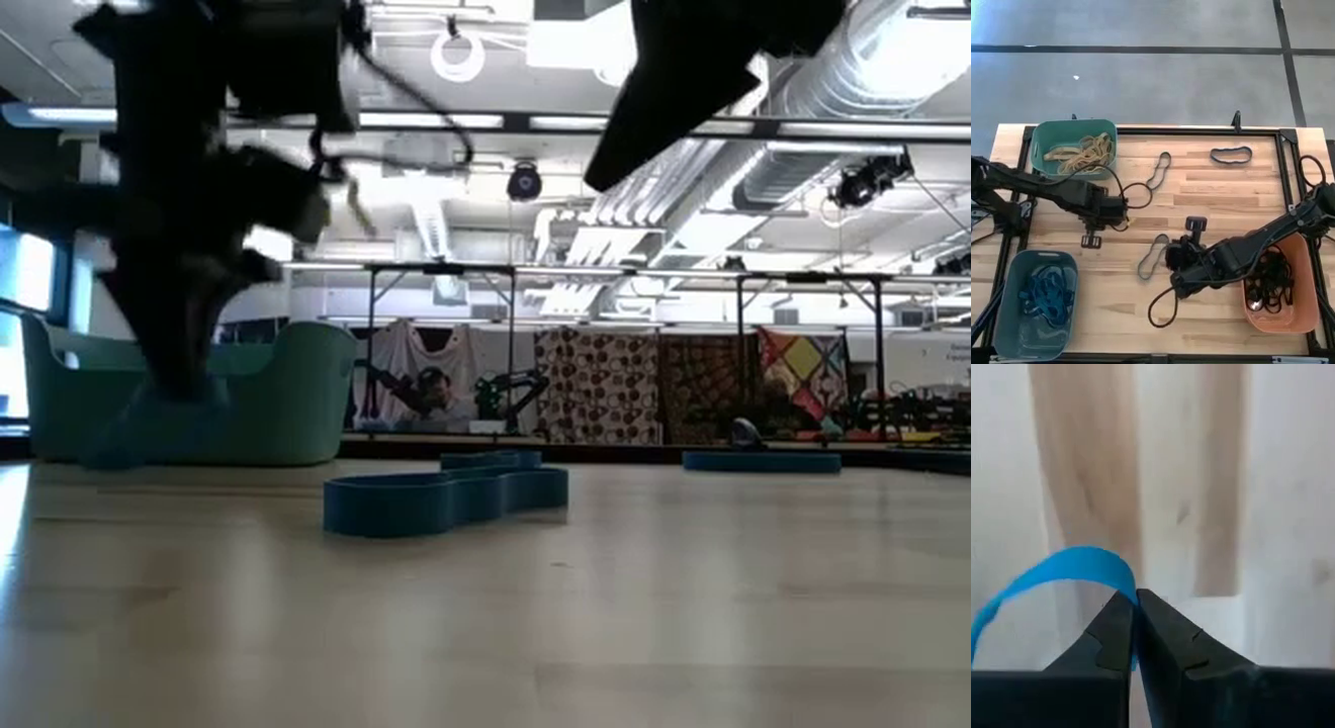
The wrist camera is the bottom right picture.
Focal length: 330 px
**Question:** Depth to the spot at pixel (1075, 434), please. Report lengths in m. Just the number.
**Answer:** 0.138

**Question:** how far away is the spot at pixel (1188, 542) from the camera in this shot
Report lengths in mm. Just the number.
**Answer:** 153

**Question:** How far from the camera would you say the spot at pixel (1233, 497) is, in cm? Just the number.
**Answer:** 14.9

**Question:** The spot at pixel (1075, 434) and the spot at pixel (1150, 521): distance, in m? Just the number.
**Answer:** 0.050

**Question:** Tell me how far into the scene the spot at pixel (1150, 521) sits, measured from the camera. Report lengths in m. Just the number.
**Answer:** 0.149

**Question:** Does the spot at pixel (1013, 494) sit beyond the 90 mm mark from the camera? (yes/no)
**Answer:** yes

